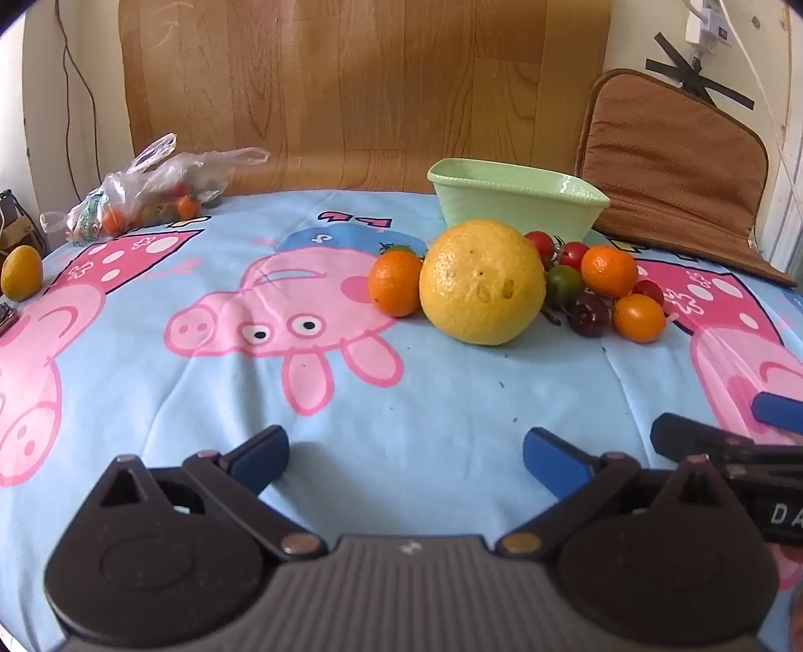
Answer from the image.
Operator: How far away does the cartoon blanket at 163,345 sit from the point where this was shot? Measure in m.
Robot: That's 0.199m.
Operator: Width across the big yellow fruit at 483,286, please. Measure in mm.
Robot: I'd say 67mm.
